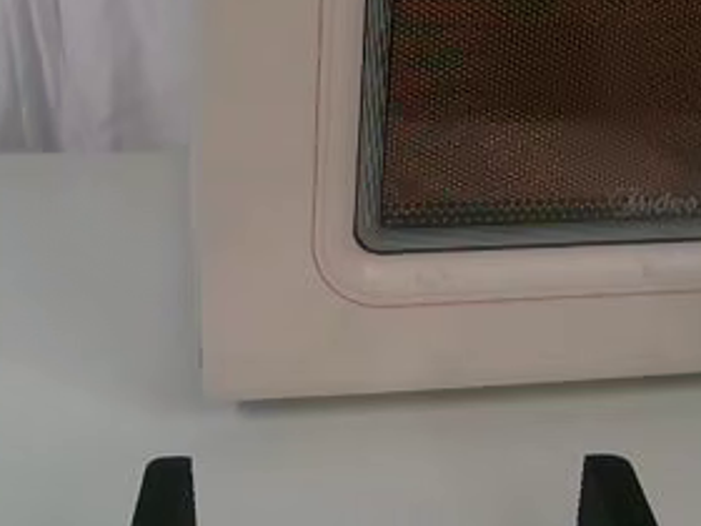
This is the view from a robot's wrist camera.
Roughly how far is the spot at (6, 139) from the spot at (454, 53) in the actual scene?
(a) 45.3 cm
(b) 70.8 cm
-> (a) 45.3 cm
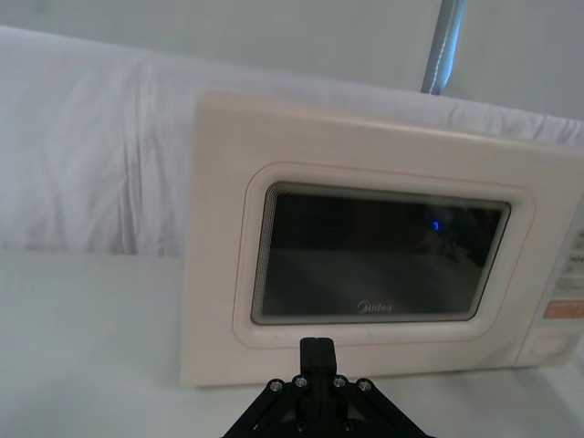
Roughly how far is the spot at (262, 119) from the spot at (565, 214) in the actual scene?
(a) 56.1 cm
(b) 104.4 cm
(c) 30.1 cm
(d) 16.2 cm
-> (c) 30.1 cm
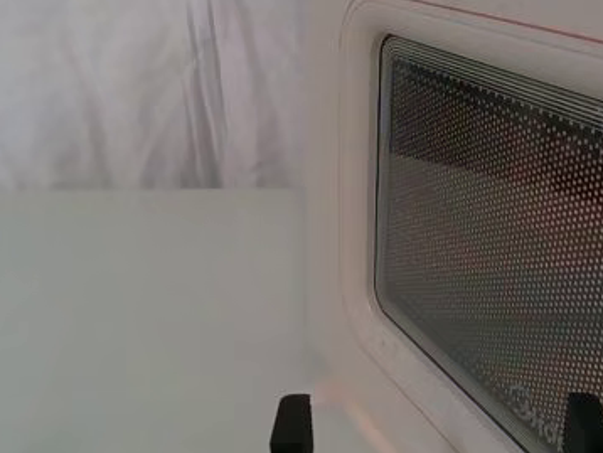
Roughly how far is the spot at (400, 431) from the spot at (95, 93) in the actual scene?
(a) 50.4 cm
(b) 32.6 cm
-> (a) 50.4 cm
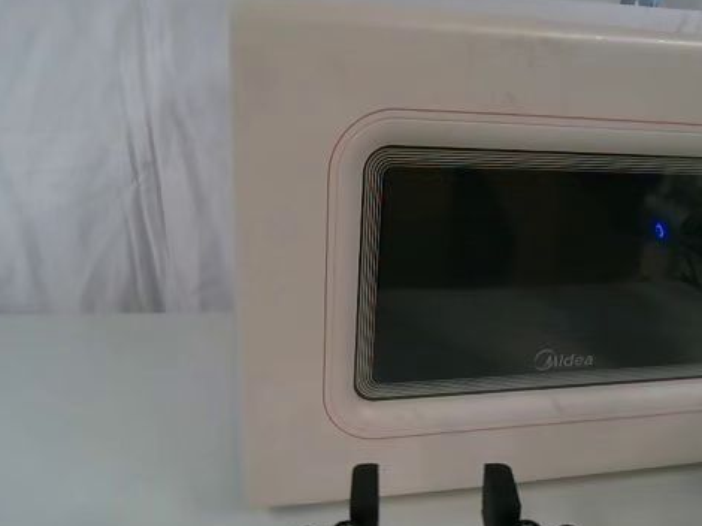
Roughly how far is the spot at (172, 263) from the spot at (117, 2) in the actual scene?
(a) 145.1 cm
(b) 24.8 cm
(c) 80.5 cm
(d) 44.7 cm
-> (b) 24.8 cm
